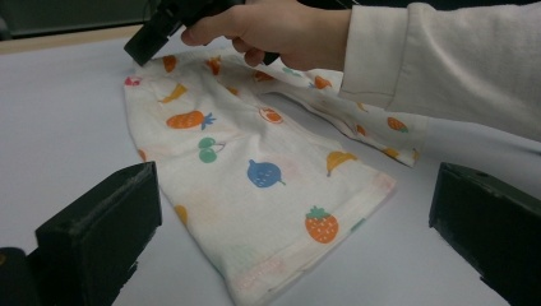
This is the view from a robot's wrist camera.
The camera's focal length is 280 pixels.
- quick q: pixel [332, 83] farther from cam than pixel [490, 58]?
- yes
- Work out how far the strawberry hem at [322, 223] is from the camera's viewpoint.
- 187 mm
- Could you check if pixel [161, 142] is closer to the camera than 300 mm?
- yes
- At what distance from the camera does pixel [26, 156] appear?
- 197 mm
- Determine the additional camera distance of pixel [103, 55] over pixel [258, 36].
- 86 mm
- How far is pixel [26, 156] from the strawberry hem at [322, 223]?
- 216 mm
